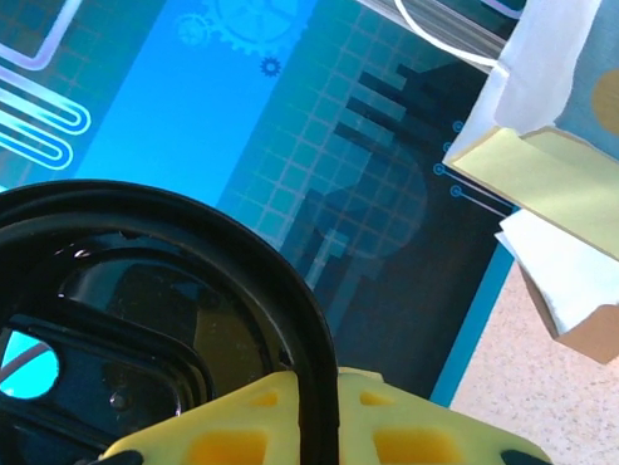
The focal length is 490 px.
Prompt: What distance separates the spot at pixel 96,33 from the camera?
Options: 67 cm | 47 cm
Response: 67 cm

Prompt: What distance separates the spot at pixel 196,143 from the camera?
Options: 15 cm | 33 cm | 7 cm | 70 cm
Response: 70 cm

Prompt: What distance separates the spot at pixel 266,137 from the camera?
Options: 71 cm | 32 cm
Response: 71 cm

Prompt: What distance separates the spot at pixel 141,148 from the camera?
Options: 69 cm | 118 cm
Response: 69 cm

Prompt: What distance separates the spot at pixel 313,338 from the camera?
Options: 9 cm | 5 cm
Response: 9 cm

